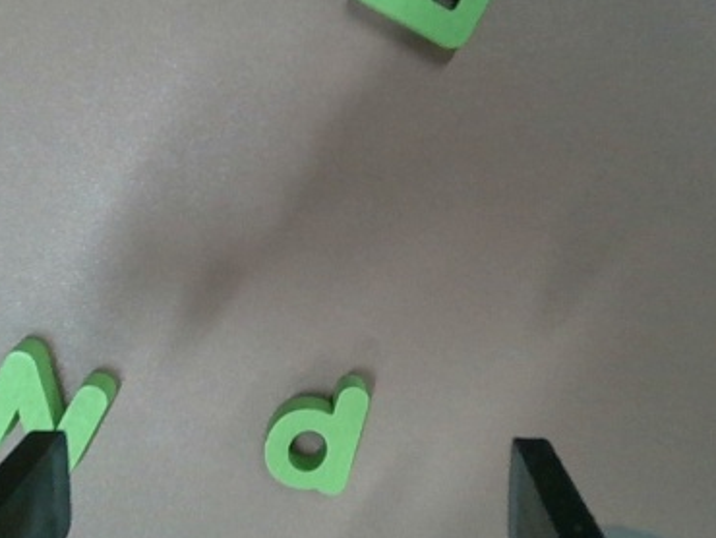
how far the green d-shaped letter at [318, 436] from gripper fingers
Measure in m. about 0.045 meters
